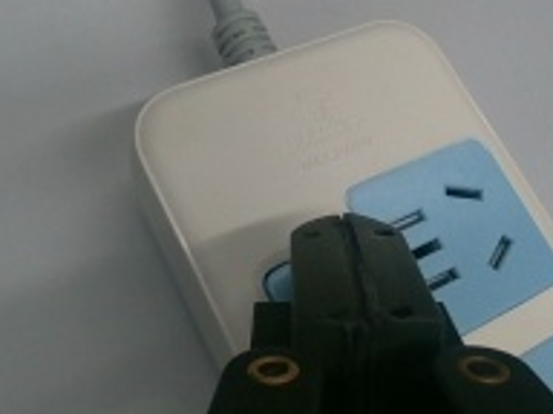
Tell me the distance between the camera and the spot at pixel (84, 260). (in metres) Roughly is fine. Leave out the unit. 0.13
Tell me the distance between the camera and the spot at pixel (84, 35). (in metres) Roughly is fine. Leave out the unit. 0.15
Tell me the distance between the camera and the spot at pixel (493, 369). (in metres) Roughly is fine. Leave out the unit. 0.07
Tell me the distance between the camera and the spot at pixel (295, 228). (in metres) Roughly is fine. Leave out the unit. 0.11
